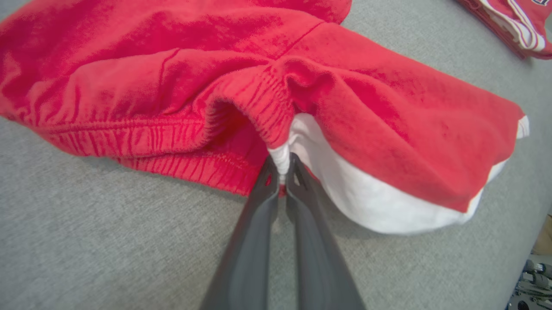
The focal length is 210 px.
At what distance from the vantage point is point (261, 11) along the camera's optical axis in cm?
12.5

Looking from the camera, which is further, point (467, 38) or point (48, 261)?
point (467, 38)

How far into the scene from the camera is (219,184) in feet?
0.374

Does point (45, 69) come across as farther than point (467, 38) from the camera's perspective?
No

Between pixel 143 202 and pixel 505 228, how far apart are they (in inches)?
10.17

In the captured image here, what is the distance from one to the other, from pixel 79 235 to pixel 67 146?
4.6cm

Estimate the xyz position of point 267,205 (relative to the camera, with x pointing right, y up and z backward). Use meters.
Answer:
(-0.003, -0.021, -0.073)

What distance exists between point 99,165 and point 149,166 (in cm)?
2.8

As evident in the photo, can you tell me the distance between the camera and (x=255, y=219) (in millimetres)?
67

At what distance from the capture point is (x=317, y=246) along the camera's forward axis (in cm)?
6.2

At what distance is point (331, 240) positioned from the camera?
6.3cm

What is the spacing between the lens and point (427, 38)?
8.20 inches

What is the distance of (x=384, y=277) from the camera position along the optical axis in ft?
0.387

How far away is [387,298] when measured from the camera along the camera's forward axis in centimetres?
11.5

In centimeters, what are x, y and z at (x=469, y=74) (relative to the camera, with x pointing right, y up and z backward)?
(19.5, 7.3, -20.1)

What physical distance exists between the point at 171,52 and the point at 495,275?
0.862ft

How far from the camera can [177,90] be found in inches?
4.36

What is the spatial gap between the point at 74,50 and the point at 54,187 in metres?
0.078

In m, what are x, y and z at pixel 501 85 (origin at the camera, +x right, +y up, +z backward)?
(0.241, 0.065, -0.209)

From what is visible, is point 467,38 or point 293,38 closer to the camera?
point 293,38

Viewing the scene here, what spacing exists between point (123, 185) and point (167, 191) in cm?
2.3
